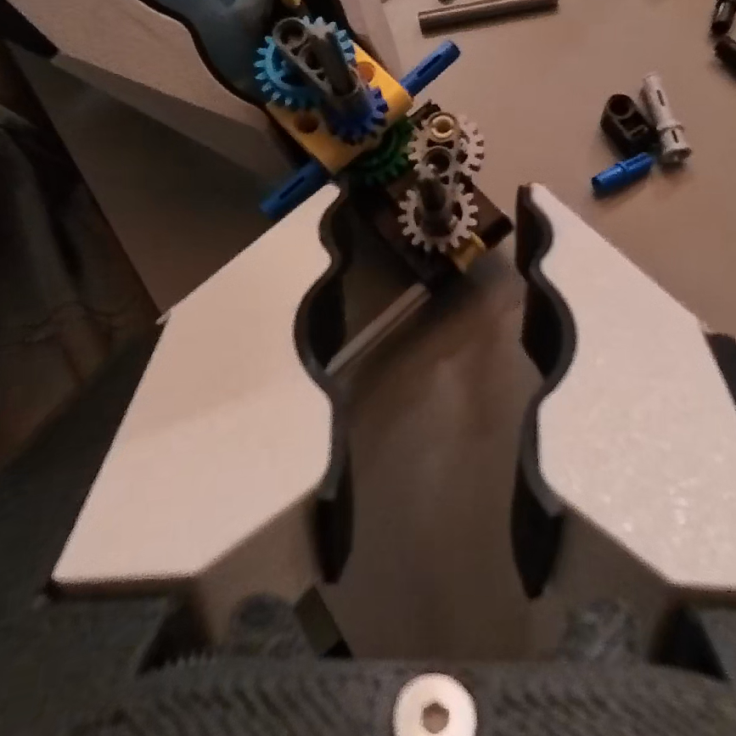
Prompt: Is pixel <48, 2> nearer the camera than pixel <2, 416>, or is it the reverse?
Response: pixel <48, 2>

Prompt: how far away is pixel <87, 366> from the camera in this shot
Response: ~0.223 m

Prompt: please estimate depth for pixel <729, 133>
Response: ~0.156 m

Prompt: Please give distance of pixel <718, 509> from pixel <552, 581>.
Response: ~0.020 m

